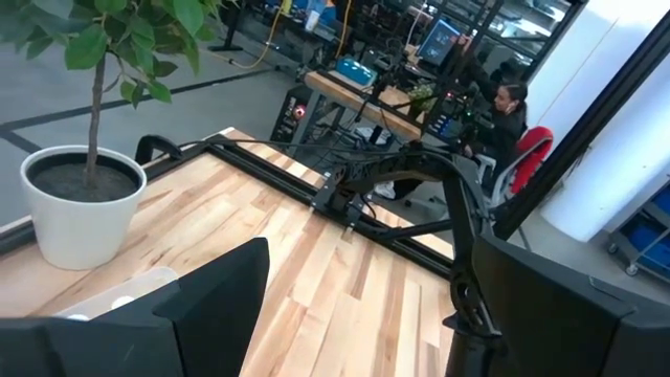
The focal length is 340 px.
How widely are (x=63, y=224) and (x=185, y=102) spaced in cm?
287.9

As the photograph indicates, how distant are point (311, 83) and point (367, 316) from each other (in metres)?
1.713

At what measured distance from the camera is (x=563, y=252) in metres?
4.007

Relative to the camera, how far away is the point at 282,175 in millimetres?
908

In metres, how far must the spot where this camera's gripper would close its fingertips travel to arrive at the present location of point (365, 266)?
0.678

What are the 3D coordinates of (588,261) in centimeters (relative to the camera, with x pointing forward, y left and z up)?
(413.4, -308.3, -85.5)

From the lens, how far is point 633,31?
3518 millimetres

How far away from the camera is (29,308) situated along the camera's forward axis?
0.414 m

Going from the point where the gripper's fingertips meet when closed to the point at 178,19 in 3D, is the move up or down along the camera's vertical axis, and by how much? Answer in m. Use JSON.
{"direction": "up", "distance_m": 0.174}

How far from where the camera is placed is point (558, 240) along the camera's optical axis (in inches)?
168.89

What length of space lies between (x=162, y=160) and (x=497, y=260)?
2.569 ft

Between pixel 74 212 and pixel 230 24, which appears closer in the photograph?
pixel 74 212

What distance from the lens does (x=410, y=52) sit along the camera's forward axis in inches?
125.53

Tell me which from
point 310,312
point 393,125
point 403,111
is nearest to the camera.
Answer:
point 310,312

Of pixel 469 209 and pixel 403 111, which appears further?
pixel 403 111

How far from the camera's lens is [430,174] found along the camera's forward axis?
54.7cm

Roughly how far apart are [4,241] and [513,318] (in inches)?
24.04

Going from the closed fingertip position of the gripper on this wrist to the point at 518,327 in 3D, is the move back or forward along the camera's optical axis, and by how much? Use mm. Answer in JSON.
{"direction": "back", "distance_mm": 26}

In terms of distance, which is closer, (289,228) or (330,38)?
(289,228)

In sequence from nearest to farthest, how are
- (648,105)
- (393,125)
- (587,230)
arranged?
(393,125), (648,105), (587,230)

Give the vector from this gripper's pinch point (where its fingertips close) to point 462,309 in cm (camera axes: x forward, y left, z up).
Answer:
(28.4, -13.4, -11.8)

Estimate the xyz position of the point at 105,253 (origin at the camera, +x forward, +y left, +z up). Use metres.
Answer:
(0.486, 0.337, -0.090)

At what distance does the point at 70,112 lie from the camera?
2.175 meters

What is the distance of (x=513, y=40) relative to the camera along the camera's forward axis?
426.9cm

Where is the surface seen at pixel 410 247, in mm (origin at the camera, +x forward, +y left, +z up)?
(897, -191, -148)

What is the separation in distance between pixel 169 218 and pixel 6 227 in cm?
22.0

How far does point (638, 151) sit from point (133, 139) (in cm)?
519.7
